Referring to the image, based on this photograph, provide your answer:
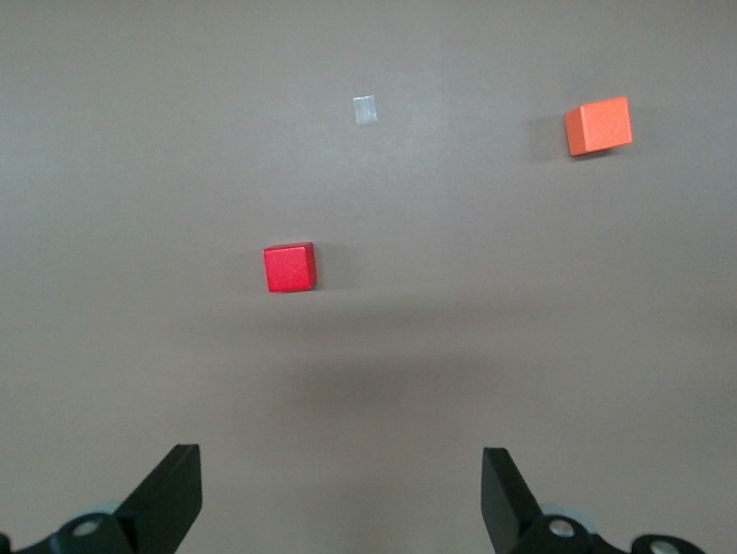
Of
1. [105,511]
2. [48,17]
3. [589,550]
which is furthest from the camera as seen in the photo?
[105,511]

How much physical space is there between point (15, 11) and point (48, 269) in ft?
0.981

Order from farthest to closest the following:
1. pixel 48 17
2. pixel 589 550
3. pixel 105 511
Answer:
pixel 105 511 > pixel 48 17 > pixel 589 550

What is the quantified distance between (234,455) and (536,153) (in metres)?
0.531

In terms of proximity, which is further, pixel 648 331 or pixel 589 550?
pixel 648 331

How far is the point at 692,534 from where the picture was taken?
60.9cm

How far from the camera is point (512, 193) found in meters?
0.557

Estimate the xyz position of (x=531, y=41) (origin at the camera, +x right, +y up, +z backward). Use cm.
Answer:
(18.4, 26.5, -53.2)

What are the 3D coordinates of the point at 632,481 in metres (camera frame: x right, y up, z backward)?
(0.339, -0.262, -0.602)

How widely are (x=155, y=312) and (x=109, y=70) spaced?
291 mm

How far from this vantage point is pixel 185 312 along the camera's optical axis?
1.954ft

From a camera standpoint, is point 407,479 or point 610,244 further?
point 407,479

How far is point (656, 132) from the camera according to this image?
21.26 inches

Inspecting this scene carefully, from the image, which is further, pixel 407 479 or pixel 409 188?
pixel 407 479

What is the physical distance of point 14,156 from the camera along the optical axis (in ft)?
1.891

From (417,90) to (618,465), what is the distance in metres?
0.527

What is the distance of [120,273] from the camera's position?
0.592m

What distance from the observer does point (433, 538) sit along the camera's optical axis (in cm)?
62.5

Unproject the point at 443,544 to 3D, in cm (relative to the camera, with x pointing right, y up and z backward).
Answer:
(9.9, -35.4, -62.6)

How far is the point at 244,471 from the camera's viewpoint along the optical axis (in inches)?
24.53

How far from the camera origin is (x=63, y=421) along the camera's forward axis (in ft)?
2.048

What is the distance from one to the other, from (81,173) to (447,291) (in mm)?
465

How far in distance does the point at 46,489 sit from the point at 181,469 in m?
0.671
